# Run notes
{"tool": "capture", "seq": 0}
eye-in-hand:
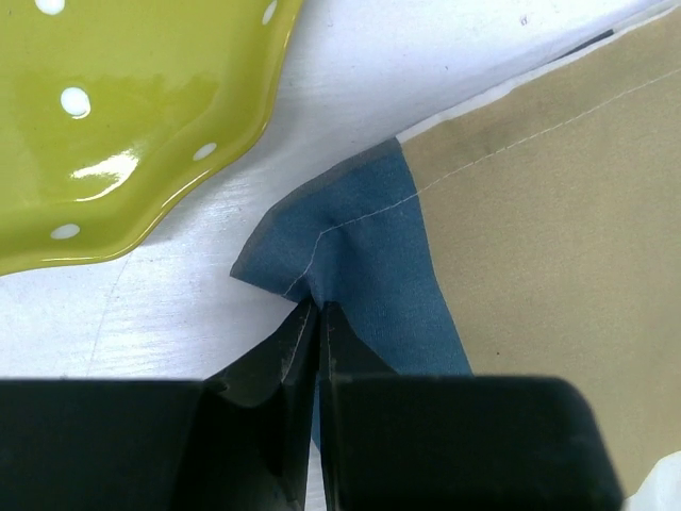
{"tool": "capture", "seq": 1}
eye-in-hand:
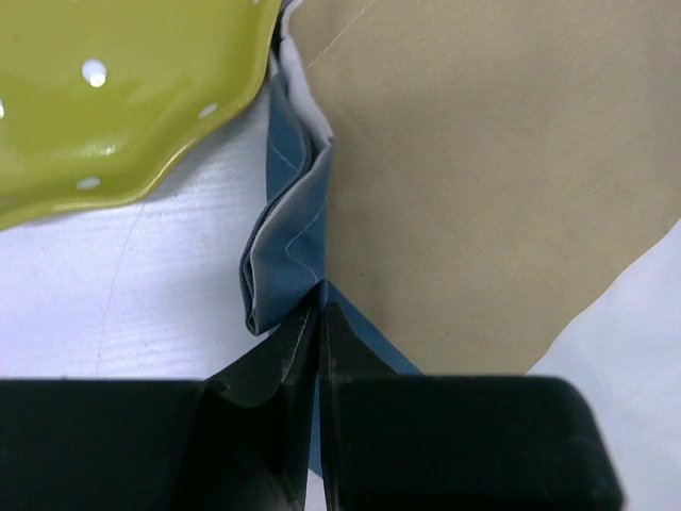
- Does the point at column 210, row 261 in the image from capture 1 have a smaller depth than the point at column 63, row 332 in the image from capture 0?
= No
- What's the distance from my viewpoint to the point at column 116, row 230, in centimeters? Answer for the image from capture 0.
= 11.7
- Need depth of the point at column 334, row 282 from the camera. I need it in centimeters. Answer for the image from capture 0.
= 14.2
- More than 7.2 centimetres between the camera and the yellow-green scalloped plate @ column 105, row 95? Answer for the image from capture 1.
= Yes
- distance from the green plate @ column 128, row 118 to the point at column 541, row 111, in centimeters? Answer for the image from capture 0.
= 13.0
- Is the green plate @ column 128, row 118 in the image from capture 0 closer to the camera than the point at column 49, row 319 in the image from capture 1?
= Yes
